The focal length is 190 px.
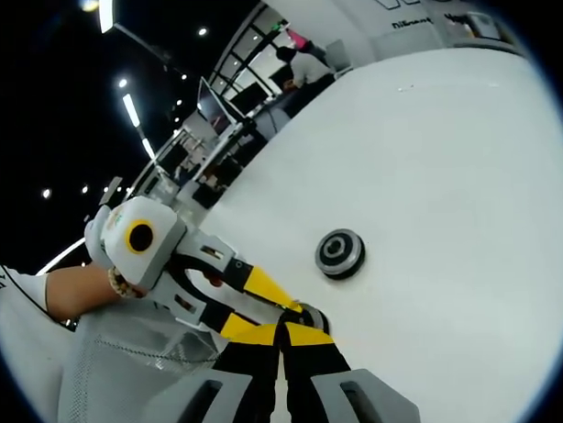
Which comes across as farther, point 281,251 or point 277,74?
point 277,74

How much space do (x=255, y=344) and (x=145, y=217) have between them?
0.408 feet

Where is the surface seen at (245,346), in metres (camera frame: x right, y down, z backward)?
(-0.016, 0.056, -0.066)

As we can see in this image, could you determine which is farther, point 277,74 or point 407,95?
point 277,74

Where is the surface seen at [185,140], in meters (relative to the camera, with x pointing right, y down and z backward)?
(-2.318, -1.762, -4.094)

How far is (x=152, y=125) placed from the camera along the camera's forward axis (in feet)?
10.829

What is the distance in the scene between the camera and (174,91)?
9.970ft

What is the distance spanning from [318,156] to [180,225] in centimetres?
25.4

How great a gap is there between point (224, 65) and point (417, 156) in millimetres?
4461

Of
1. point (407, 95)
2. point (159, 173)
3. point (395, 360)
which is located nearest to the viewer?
point (395, 360)

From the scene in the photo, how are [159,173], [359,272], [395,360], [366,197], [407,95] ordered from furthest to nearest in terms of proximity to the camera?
[159,173] > [407,95] > [366,197] > [359,272] > [395,360]

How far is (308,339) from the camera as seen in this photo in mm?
75

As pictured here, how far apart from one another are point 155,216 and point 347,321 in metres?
0.172

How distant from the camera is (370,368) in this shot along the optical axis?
85 mm

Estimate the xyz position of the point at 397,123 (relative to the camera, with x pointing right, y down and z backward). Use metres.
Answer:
(0.179, -0.141, -0.240)

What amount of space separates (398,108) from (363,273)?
30.6 centimetres

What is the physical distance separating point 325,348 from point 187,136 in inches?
198.63

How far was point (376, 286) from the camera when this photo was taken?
125mm

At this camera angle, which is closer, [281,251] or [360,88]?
[281,251]

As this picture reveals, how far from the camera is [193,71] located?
9.495 ft

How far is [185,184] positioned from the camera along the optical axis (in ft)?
10.765

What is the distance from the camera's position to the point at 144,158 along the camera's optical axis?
389.0cm

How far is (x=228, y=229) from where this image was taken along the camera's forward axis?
1.236ft
